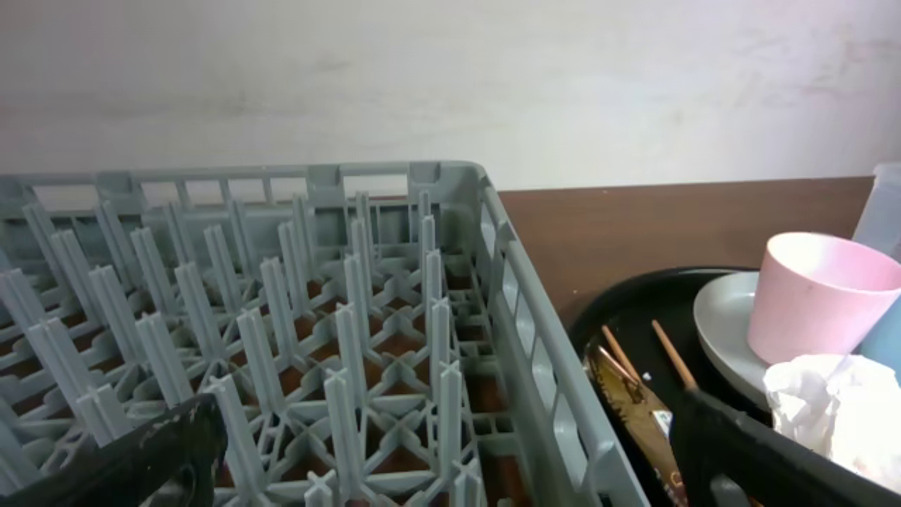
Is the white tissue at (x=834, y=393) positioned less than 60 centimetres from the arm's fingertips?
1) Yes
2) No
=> 1
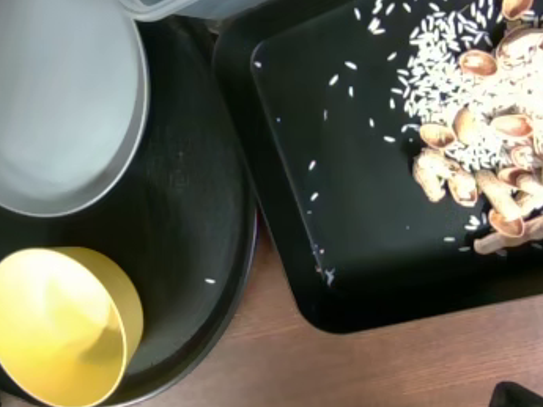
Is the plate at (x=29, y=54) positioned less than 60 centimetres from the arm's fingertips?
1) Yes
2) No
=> 1
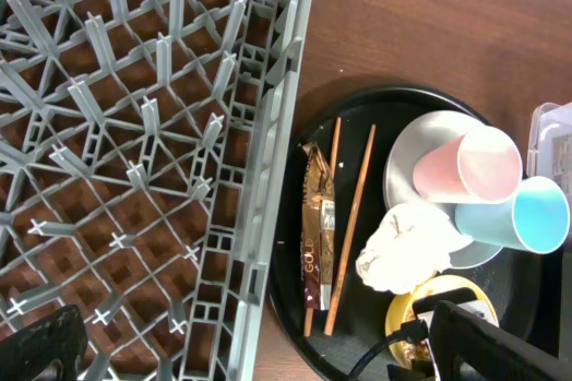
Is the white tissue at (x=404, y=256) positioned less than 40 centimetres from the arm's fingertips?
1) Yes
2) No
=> 1
